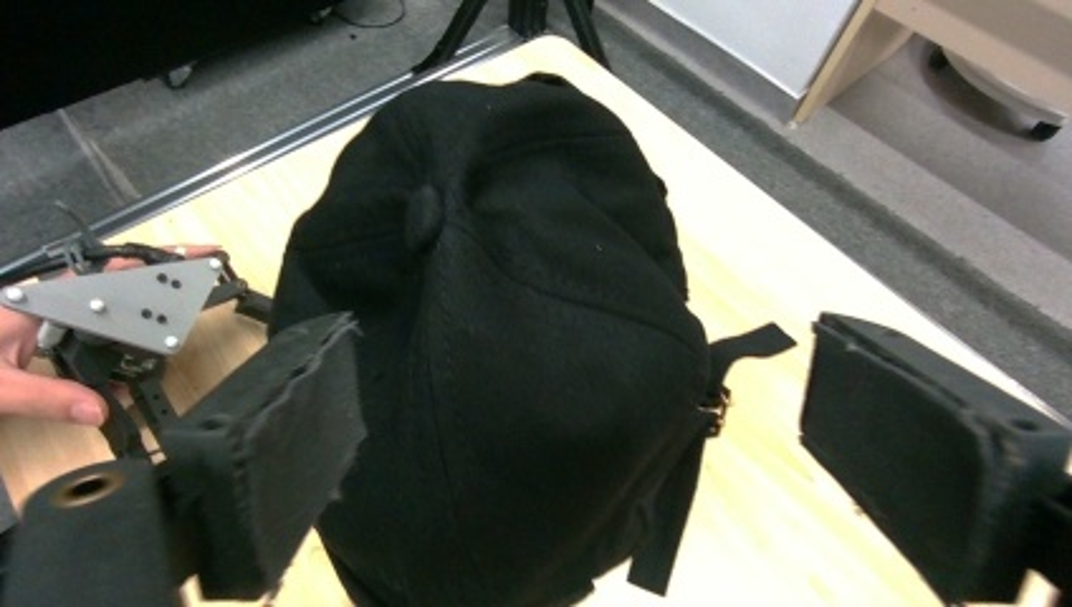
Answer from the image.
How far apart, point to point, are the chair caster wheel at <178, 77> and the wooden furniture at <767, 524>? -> 1.640 m
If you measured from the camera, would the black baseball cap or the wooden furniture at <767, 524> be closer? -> The black baseball cap
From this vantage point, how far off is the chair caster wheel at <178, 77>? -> 1.385 m
